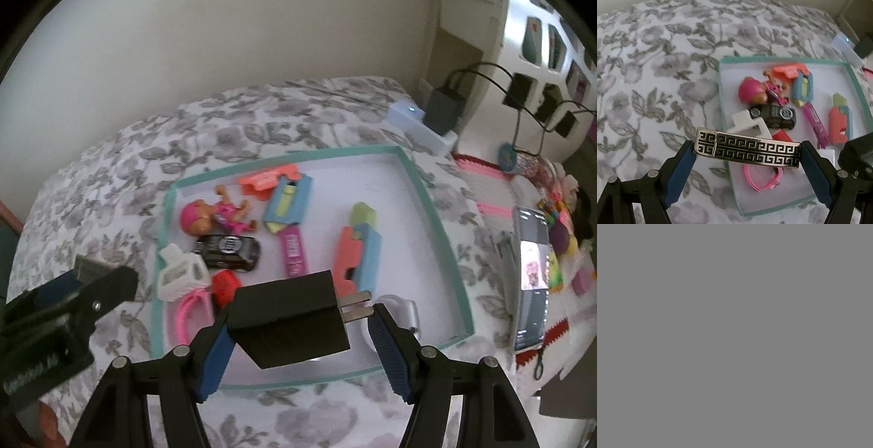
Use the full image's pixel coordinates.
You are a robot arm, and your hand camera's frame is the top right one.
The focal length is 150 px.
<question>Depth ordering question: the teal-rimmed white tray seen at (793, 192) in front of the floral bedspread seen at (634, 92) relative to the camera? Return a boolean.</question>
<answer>True</answer>
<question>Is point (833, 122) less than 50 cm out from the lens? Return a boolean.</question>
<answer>True</answer>
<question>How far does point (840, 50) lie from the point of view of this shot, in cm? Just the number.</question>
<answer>33.2</answer>
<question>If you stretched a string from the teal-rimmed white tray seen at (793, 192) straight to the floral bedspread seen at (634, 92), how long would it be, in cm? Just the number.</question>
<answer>30.7</answer>
